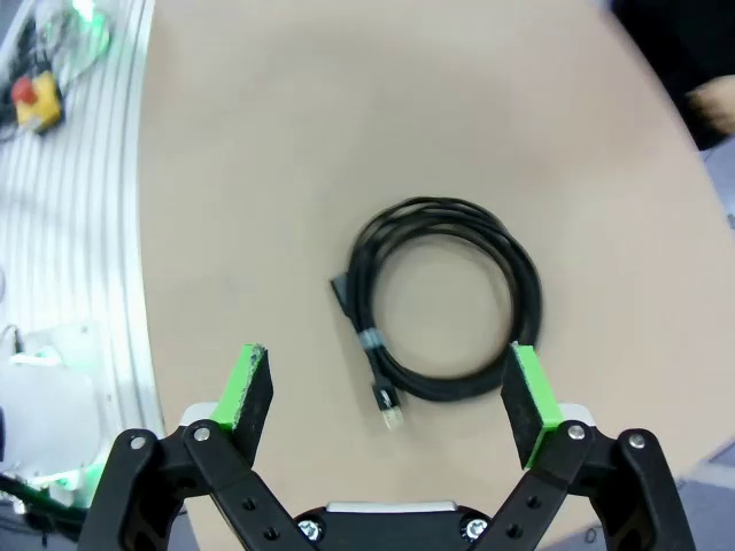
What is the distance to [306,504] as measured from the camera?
0.922ft

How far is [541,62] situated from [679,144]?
0.190 meters

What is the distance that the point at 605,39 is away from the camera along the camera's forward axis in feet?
1.314

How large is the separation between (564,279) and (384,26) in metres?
0.320

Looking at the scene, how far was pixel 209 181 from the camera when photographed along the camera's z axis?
1.113 feet

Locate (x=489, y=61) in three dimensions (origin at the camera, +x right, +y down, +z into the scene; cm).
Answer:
(12.7, -23.8, 37.9)

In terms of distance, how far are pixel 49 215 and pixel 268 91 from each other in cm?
41.0

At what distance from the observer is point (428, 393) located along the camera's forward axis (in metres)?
0.284

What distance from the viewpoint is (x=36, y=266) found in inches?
18.43

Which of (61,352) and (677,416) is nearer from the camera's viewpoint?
(677,416)

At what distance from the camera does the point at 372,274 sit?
30.9cm

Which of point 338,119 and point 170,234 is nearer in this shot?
point 170,234

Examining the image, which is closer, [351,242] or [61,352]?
[351,242]

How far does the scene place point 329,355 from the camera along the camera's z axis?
0.307 metres

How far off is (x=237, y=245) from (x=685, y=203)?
1.474 ft

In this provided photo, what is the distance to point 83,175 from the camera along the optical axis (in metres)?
0.501

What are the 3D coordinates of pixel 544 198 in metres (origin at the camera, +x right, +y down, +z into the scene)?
(0.156, -0.079, 0.340)

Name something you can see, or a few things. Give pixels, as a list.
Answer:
- coiled black cable (442, 299)
